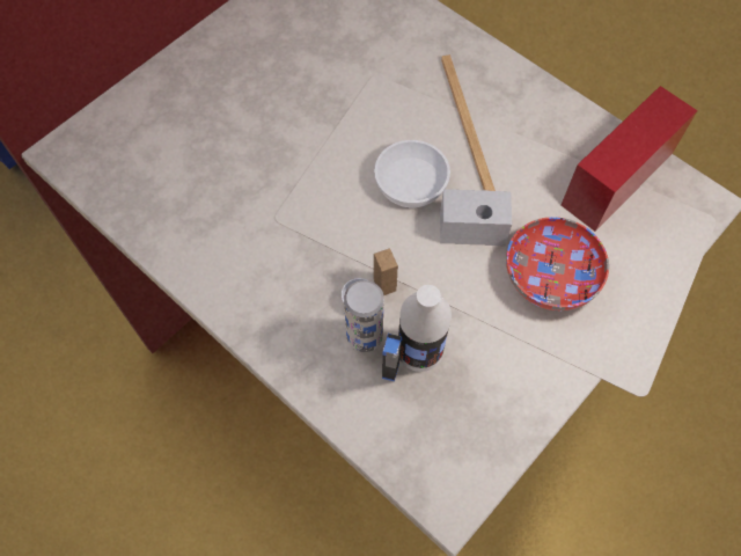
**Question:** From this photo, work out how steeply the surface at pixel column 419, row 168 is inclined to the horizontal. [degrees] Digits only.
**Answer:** 0

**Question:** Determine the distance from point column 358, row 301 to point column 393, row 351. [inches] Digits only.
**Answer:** 3.1

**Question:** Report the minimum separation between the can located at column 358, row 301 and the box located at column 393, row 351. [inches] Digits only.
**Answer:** 0.9

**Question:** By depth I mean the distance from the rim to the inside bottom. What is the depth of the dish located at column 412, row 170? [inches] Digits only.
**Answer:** 1.2

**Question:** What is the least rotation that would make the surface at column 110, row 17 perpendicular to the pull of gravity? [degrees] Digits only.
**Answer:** 90

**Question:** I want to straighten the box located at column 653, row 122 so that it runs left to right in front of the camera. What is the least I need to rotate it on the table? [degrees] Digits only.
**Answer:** 45

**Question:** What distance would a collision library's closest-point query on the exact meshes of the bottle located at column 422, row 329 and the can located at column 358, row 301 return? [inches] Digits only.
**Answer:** 0.9

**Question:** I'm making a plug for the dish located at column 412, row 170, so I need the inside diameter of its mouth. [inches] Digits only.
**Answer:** 4.4

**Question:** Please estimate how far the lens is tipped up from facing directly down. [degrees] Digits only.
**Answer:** 26

